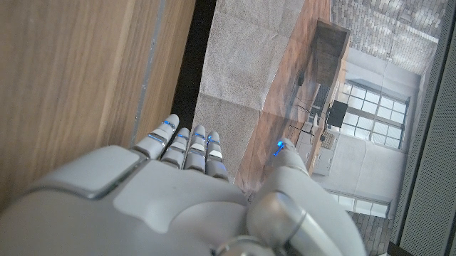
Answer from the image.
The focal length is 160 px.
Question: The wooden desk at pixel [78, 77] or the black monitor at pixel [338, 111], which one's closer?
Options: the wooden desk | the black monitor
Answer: the wooden desk

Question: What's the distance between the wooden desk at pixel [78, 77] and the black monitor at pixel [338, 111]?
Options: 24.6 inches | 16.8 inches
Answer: 24.6 inches

